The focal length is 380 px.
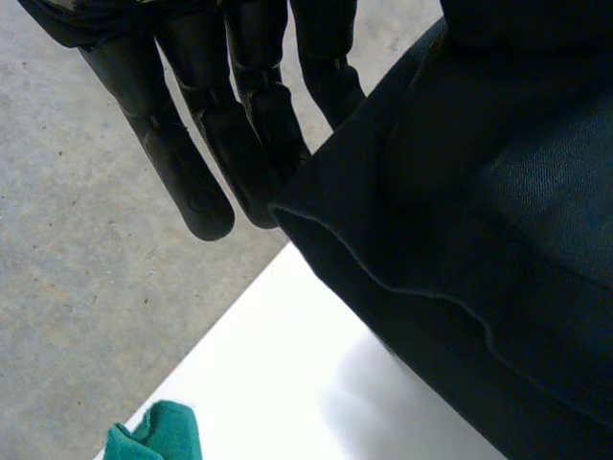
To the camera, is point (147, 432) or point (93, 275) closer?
point (147, 432)

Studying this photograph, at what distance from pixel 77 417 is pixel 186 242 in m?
0.278

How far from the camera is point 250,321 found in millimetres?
482

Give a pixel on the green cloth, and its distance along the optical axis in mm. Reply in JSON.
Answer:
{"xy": [153, 437], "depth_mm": 390}

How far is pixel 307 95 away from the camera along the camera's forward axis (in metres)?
0.640

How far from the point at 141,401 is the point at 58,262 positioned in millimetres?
228

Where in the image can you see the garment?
[479, 240]

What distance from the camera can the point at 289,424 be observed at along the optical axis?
0.276 metres

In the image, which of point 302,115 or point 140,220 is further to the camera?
point 302,115

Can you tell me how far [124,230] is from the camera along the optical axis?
0.530 meters

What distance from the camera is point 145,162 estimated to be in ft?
1.770

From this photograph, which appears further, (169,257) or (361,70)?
(361,70)

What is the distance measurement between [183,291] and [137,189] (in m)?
0.164

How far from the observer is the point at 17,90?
47.8 cm

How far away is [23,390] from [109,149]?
1.104 feet

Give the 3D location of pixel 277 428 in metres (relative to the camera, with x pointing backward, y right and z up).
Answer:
(-0.282, -0.023, -0.147)

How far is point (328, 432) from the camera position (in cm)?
24.3

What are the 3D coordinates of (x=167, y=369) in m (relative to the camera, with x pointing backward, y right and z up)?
(-0.556, -0.208, -0.202)

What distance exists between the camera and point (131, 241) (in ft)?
1.752
